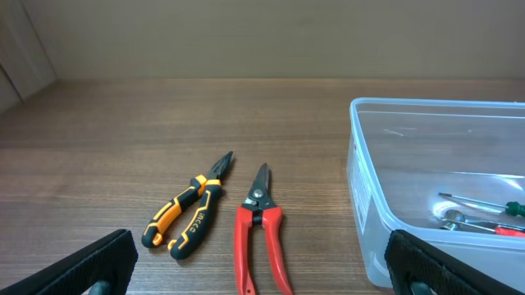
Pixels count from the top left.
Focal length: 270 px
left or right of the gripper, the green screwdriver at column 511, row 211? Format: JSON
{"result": "right"}
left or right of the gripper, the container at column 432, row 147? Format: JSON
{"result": "right"}
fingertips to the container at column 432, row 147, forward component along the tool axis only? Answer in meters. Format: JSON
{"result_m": 0.221}
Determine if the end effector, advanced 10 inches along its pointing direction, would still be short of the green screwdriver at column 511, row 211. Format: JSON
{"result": false}
